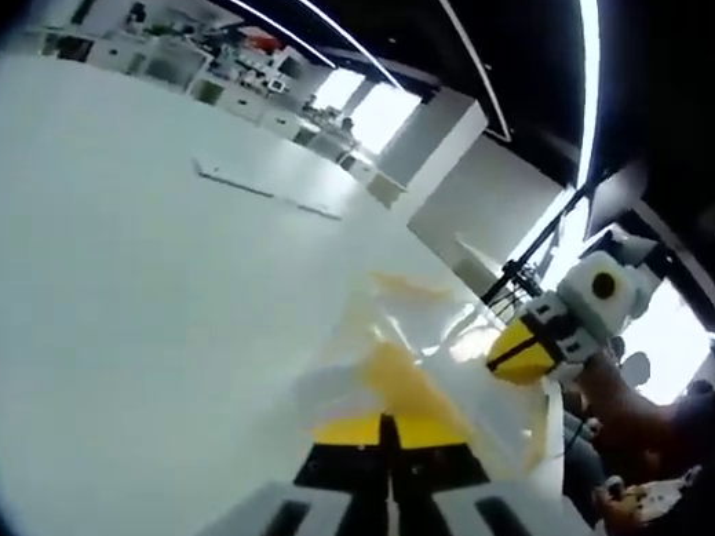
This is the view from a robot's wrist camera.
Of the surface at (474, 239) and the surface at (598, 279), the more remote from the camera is the surface at (474, 239).
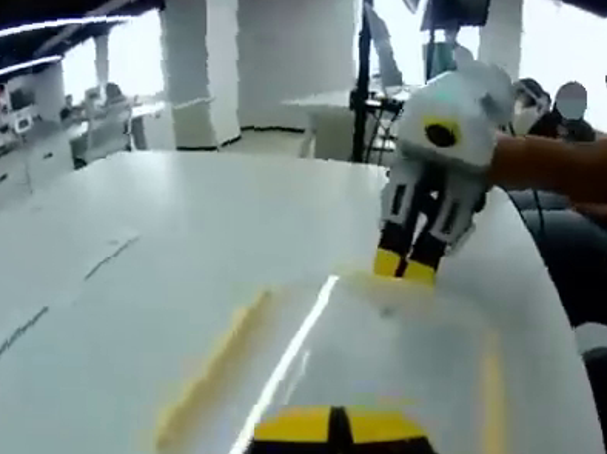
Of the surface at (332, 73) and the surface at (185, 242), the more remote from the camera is the surface at (332, 73).
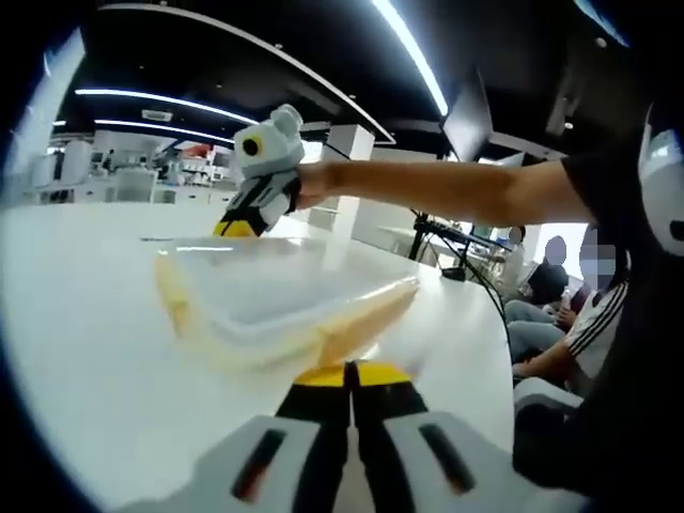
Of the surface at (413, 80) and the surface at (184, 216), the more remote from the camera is the surface at (413, 80).
